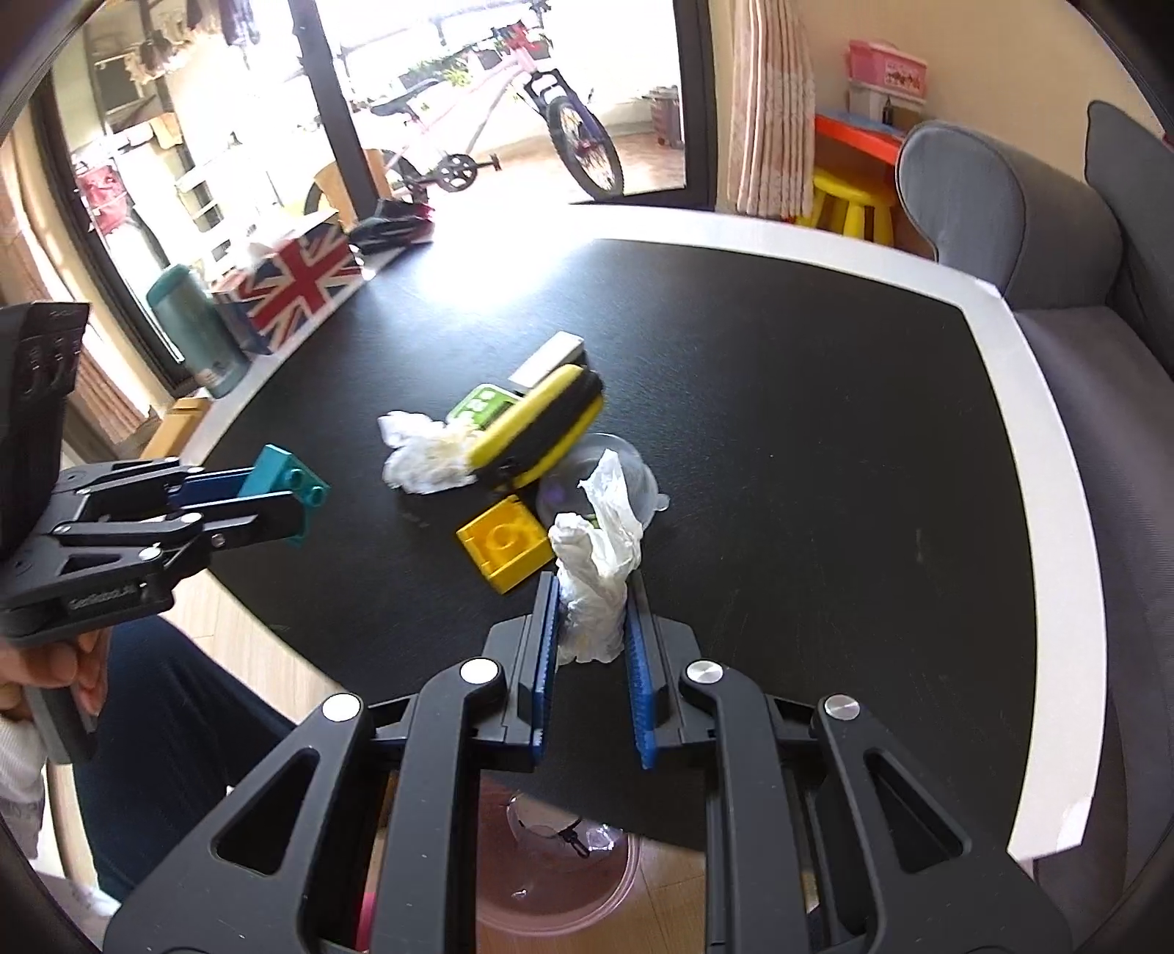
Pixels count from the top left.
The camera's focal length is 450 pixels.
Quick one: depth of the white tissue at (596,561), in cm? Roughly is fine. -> 10cm
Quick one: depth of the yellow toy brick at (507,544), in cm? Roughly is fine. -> 21cm
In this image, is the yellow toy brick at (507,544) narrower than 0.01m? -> No
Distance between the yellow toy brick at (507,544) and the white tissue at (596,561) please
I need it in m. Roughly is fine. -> 0.11m
